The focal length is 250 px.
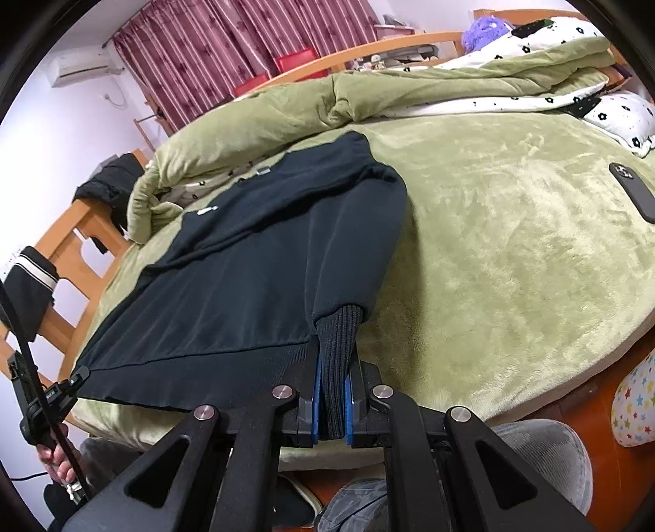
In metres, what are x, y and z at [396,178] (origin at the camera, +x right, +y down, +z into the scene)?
(0.088, -0.139, 0.323)

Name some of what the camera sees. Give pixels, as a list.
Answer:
- black phone [633, 190]

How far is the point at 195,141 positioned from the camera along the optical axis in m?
0.647

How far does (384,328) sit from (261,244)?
22.9cm

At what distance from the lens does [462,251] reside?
8.69 inches

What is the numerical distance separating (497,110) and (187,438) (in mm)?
737

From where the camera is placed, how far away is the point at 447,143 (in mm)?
378

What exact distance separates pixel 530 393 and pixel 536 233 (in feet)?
0.519

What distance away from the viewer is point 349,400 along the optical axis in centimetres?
8.1

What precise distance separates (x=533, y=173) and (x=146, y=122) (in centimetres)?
292.8

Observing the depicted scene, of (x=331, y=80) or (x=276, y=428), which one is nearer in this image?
(x=276, y=428)

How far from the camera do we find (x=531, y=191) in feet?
0.749

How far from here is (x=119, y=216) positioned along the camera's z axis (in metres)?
0.839

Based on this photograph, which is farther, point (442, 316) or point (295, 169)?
point (295, 169)

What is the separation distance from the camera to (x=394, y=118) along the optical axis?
582 millimetres

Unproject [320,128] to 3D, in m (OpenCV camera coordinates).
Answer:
(-0.038, -0.458, 0.670)

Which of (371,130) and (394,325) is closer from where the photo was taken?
(394,325)

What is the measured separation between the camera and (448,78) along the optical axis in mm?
467
